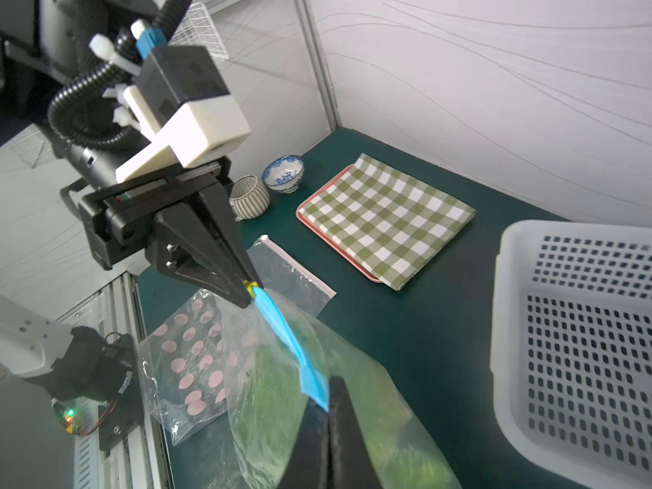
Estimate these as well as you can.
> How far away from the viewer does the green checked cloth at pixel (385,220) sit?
The depth is 58.6 cm.
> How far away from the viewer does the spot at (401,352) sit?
The depth is 42.5 cm.
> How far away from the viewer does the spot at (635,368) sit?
The depth is 34.4 cm.
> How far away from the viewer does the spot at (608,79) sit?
The depth is 34.9 cm.
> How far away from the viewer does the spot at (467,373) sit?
The depth is 38.5 cm.
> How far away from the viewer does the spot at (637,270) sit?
The depth is 34.4 cm.
